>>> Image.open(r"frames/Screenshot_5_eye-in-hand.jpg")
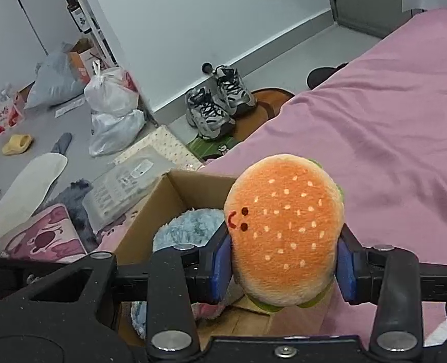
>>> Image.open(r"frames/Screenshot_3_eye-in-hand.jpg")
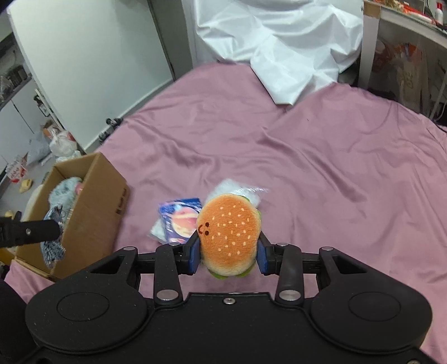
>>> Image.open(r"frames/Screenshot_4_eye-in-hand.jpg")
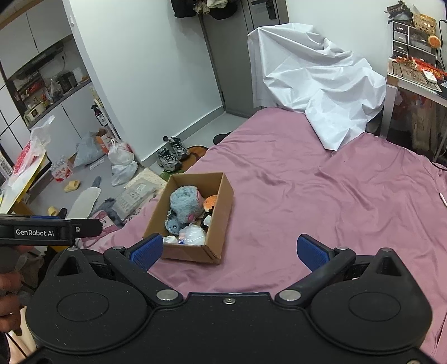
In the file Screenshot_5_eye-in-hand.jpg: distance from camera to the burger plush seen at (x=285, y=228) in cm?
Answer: 12
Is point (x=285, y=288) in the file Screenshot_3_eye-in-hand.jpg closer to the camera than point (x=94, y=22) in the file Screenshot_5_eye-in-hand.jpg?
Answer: yep
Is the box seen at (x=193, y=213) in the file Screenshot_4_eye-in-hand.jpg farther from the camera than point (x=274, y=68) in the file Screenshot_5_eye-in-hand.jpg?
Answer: nope
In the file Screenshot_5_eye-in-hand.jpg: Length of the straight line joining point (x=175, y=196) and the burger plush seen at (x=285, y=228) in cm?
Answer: 24
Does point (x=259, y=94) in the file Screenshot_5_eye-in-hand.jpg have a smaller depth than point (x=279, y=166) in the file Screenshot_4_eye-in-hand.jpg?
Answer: nope
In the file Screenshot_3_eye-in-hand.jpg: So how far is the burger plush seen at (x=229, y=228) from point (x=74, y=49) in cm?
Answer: 142
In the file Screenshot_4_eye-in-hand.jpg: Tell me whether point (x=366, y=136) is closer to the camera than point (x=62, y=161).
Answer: yep
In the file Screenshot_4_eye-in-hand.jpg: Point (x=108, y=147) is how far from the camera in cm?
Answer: 170
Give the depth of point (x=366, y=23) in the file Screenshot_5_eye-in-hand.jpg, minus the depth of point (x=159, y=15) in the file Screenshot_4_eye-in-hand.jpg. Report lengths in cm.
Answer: 36
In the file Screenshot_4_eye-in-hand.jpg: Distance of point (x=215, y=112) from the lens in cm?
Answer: 182
